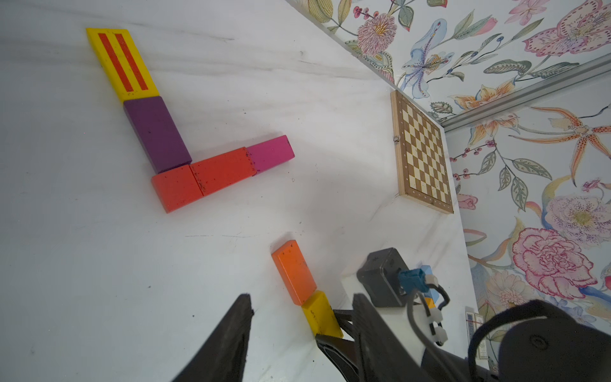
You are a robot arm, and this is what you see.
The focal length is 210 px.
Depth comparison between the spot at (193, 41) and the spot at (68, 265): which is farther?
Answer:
It's the spot at (193, 41).
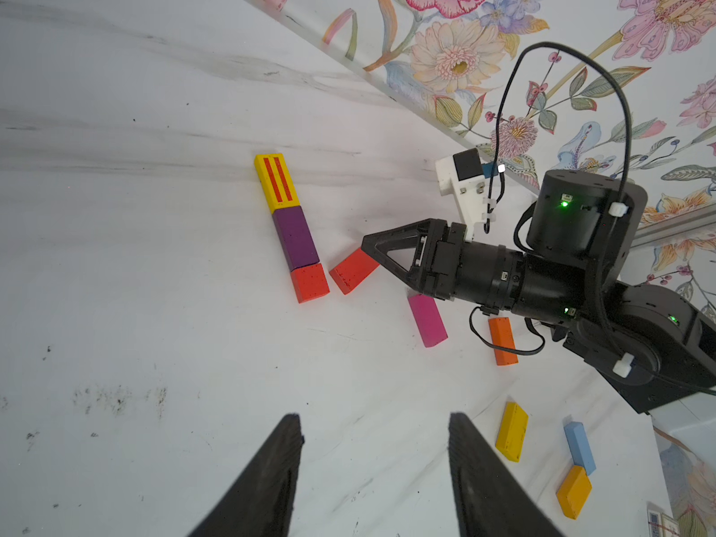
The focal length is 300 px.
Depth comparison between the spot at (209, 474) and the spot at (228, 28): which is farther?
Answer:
It's the spot at (228, 28).
